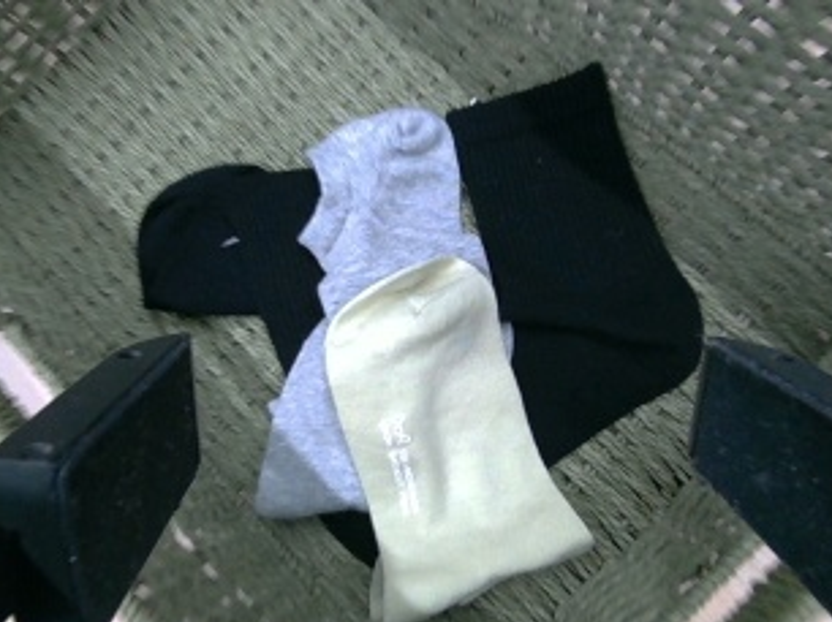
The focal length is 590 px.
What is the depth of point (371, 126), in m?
0.265
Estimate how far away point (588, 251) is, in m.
0.254
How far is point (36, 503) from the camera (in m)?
0.061
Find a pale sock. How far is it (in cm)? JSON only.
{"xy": [471, 514], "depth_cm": 23.4}
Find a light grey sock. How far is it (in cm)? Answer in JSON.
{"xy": [384, 226], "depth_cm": 25.7}
